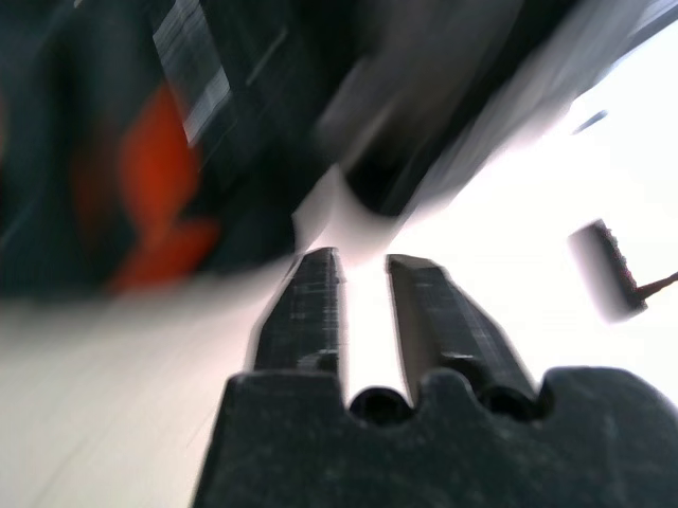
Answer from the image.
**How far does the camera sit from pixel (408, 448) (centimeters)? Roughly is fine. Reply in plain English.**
It's about 5cm away.

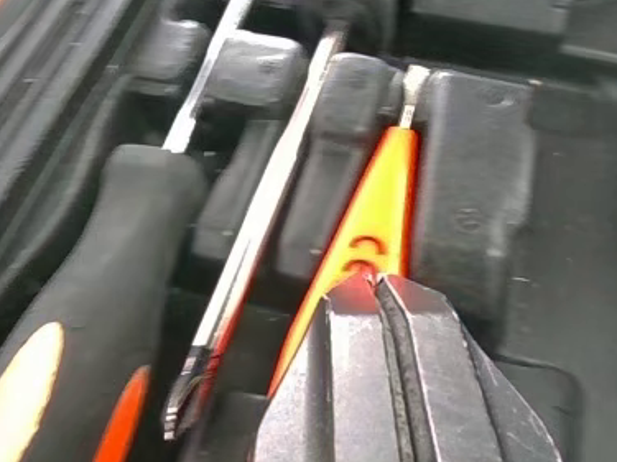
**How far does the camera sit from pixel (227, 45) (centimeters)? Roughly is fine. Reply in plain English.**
It's about 14cm away.

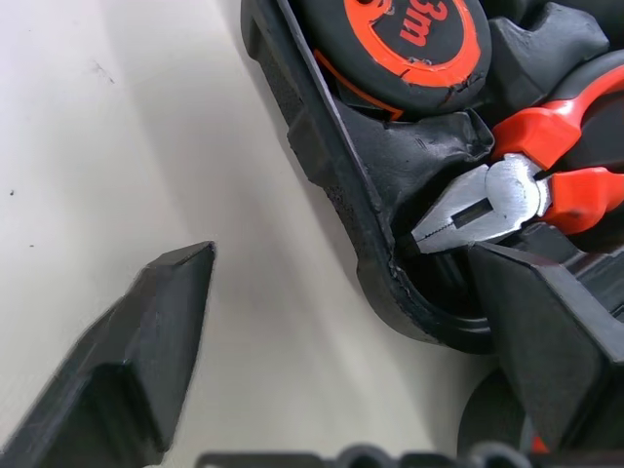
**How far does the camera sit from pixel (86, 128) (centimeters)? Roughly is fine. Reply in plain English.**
It's about 11cm away.

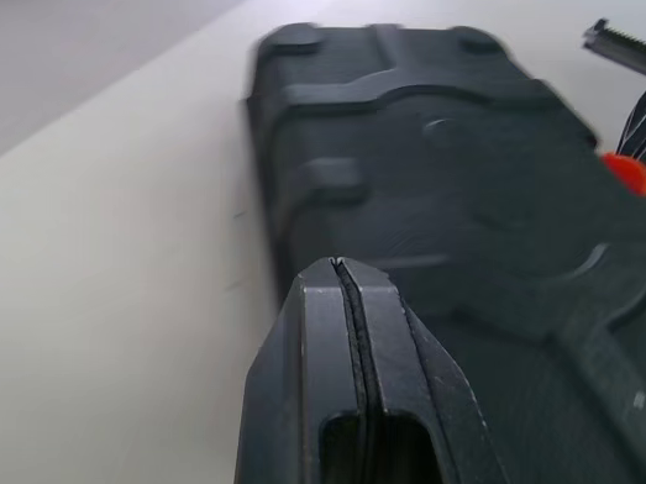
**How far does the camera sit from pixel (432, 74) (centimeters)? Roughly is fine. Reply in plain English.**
It's about 21cm away.

